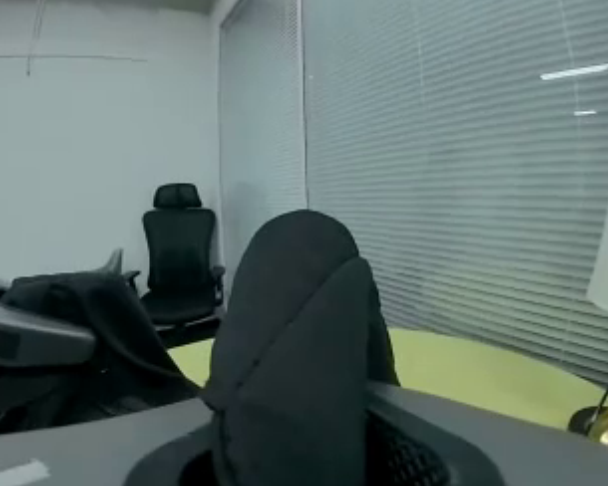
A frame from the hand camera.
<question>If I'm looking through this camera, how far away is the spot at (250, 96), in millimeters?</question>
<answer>I'd say 1566 millimeters.</answer>
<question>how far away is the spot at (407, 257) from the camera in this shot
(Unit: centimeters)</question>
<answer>82 centimeters.</answer>
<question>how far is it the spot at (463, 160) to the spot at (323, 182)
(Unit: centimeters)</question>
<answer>55 centimeters</answer>
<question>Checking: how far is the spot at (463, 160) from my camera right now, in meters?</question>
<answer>The camera is 0.64 meters from the spot at (463, 160).</answer>
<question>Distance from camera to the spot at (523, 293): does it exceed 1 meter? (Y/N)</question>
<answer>N.</answer>
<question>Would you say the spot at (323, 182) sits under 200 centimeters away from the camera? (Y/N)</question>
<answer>Y.</answer>
